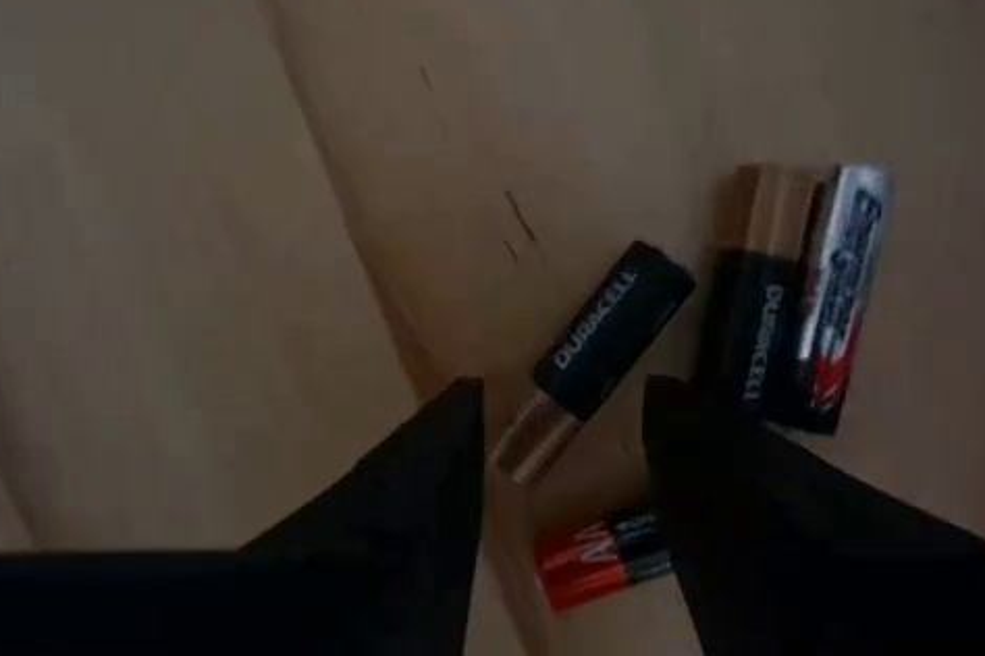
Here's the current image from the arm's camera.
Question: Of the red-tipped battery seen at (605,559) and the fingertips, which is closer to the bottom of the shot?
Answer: the red-tipped battery seen at (605,559)

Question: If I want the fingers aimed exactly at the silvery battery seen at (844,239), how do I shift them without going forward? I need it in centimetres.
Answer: 4.9 cm right / 2.4 cm up

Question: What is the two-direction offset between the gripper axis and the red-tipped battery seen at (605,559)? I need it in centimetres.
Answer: 0.7 cm right / 2.9 cm down

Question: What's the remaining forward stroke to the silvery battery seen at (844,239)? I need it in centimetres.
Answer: 1.6 cm

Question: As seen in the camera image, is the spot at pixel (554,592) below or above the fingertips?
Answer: below

